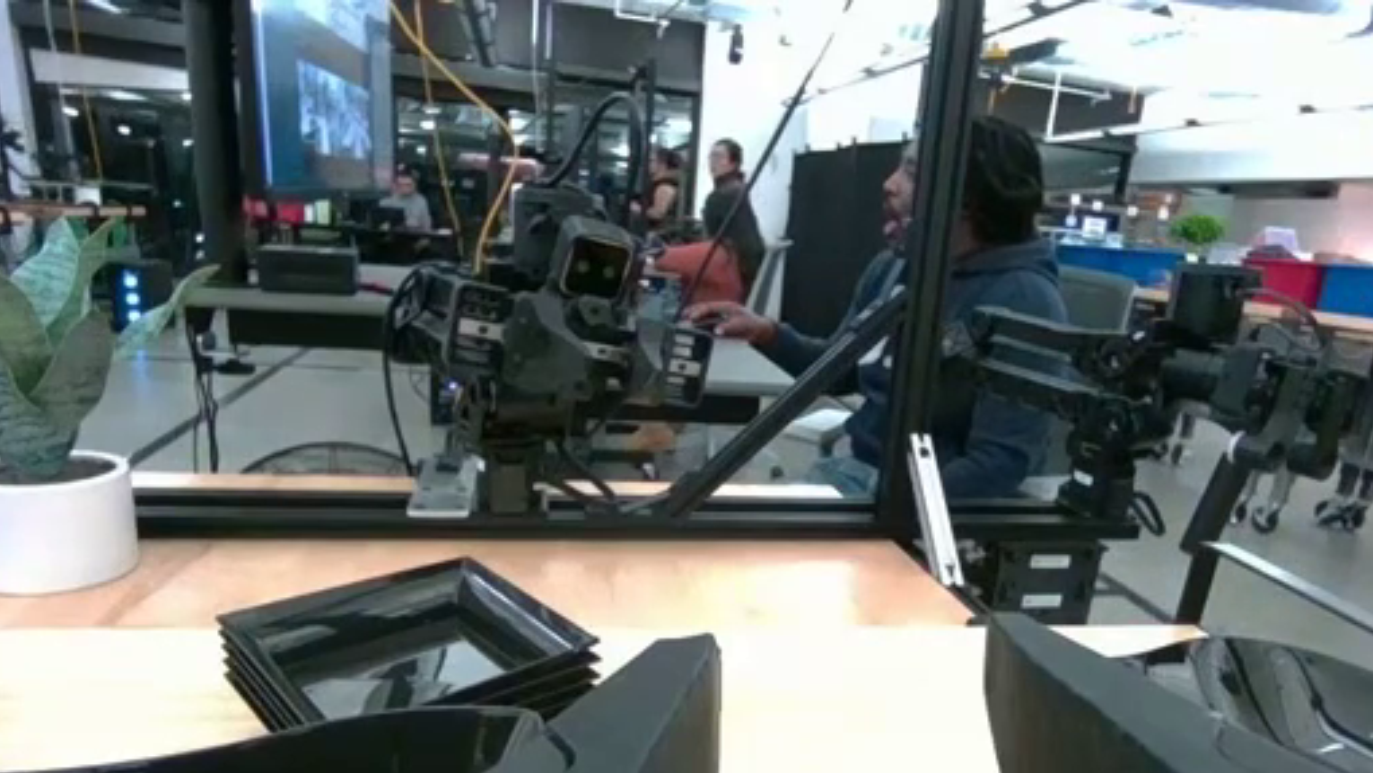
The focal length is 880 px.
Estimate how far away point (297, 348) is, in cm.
112.0
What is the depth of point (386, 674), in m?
0.203
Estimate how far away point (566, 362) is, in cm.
55.1
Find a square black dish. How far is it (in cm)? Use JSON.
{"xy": [429, 634], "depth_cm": 22.1}
